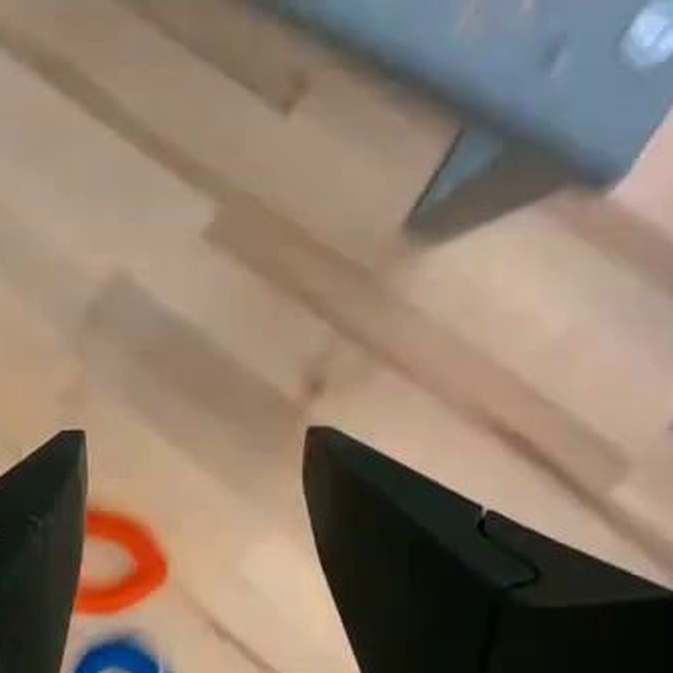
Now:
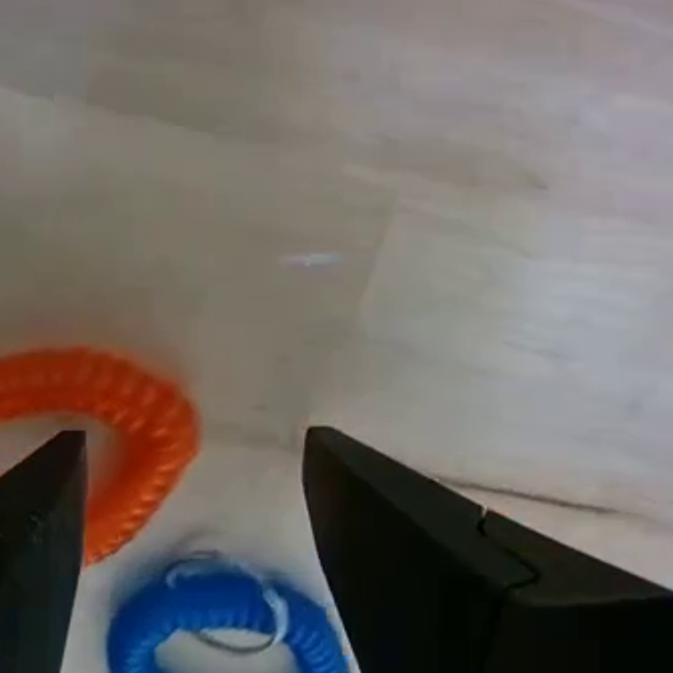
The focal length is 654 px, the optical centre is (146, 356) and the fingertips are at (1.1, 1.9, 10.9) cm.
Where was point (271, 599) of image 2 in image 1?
[162, 668]
